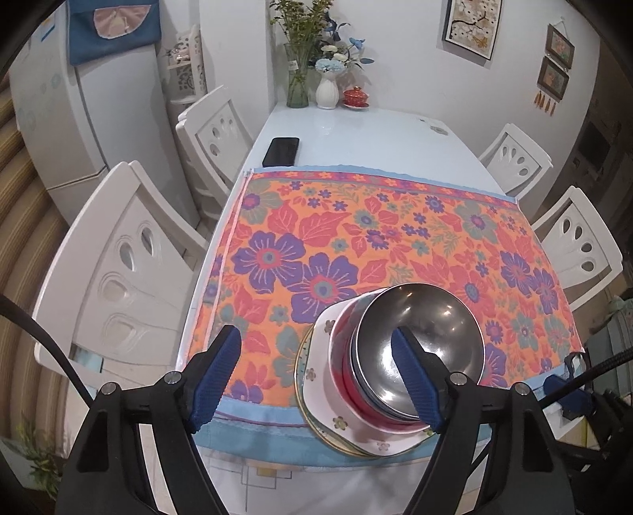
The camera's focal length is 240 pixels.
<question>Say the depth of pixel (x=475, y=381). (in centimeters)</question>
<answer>15</answer>
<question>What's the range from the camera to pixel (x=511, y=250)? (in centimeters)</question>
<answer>41</answer>
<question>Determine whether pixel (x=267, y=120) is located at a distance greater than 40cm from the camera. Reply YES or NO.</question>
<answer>YES</answer>
